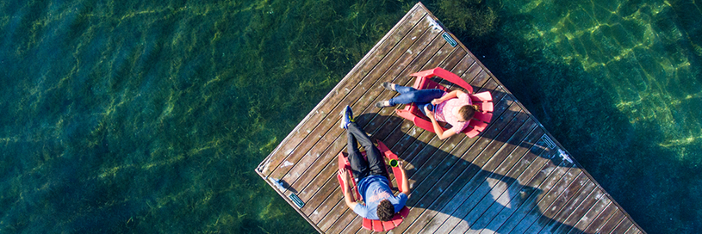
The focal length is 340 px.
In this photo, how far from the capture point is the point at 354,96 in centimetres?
603

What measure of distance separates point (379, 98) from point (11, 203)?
8.05 meters

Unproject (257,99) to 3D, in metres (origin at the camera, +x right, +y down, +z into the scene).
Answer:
(-1.98, -0.37, 7.17)

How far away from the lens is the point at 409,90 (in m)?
5.39

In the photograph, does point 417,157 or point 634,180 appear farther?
point 634,180

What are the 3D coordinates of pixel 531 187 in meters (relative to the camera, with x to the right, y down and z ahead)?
(3.14, 1.24, 5.95)

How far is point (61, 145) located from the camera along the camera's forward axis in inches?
280

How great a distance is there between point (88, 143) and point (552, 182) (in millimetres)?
9120

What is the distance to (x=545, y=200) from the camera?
5.96 meters

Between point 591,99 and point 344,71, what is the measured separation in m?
5.21

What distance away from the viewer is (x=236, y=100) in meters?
7.16

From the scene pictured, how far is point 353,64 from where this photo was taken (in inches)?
283

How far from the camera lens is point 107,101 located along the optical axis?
7.11 meters

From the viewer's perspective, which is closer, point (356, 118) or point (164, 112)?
point (356, 118)

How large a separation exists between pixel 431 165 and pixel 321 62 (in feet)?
10.2

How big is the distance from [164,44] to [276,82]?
2.47m

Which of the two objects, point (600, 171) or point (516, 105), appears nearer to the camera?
point (516, 105)

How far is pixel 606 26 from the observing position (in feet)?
23.5

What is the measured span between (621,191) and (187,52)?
9.55 m

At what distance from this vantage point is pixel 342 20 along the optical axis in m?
7.22

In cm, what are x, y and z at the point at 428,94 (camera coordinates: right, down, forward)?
(121, -36, 532)
